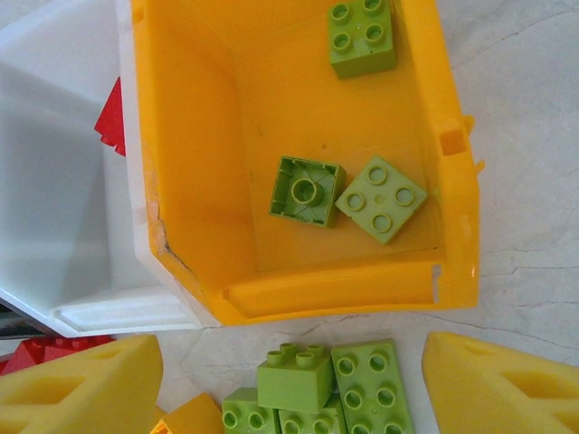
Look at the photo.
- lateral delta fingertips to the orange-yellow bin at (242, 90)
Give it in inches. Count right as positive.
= -1.2
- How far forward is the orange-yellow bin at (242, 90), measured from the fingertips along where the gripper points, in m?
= 0.165
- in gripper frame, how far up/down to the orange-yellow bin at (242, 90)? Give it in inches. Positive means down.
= -1.8
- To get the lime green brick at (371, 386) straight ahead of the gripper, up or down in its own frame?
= down
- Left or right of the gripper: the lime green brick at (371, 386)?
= right
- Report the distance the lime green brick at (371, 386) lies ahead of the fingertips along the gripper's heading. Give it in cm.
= 5.3
